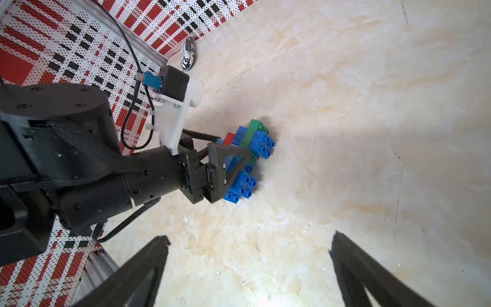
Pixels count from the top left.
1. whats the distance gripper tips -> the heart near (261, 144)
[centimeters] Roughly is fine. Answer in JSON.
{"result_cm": 18}
